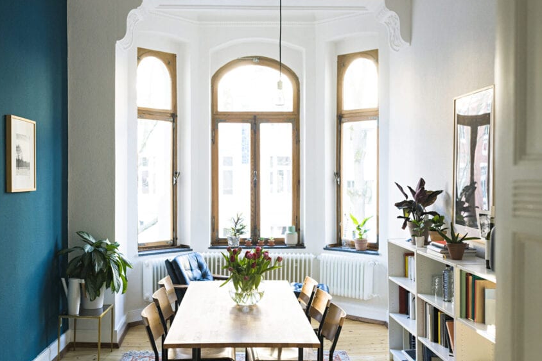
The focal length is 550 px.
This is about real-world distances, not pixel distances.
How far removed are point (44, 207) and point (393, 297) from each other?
3.35 meters

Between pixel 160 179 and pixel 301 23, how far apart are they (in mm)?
2683

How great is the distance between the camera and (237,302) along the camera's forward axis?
4.11 meters

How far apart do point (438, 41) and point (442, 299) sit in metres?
2.27

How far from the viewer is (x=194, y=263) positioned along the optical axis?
611 centimetres

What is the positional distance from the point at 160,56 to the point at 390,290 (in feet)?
13.1

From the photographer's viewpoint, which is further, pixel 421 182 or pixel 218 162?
pixel 218 162

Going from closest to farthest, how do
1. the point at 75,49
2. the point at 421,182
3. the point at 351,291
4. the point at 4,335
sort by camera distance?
the point at 4,335 < the point at 421,182 < the point at 75,49 < the point at 351,291

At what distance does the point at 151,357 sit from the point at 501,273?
4465mm

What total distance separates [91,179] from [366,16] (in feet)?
12.2

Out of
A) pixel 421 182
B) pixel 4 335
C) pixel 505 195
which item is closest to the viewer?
pixel 505 195

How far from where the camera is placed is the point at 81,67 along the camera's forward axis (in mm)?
5649

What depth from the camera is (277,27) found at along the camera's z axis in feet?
23.5

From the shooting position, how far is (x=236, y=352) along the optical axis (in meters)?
5.44

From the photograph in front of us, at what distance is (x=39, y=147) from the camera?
4859 mm

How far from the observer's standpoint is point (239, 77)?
24.2ft

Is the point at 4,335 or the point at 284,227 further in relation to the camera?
the point at 284,227

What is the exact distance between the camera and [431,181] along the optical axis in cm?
510

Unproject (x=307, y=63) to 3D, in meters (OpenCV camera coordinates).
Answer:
(0.47, -1.50, 7.15)

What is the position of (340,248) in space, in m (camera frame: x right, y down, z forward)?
(0.88, 0.86, 6.98)

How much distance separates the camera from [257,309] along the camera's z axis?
13.2 ft

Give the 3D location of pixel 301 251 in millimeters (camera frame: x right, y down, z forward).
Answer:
(394, 913, 7120)
